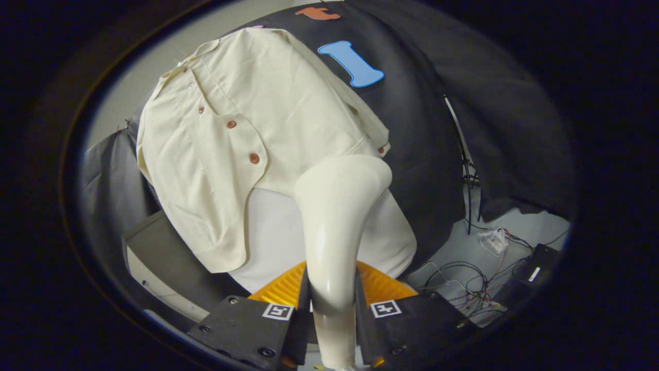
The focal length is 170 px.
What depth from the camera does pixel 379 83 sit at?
0.477m

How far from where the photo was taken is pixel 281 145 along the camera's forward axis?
8.53 inches

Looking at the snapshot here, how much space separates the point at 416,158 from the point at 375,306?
586 mm

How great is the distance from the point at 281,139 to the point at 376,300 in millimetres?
229

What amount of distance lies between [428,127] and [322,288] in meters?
0.637

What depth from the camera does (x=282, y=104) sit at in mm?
203

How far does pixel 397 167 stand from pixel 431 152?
16.5 cm

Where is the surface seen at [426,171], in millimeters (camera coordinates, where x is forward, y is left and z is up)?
(557, -344, 87)

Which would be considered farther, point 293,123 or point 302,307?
point 293,123

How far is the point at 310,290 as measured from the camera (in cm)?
10.0

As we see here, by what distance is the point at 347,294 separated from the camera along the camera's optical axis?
96mm

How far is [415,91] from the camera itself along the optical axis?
17.96 inches

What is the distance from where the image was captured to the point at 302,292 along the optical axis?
0.088m

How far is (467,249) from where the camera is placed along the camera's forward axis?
804 millimetres

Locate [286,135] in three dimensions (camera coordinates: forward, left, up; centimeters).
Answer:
(21.2, 6.4, 8.9)

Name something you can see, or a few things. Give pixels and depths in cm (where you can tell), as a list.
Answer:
- shirt (232, 139): 21.0 cm
- garment steamer (337, 226): 11.4 cm
- white dress form (273, 232)

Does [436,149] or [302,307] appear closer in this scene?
[302,307]

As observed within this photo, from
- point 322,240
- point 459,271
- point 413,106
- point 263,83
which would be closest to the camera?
point 322,240
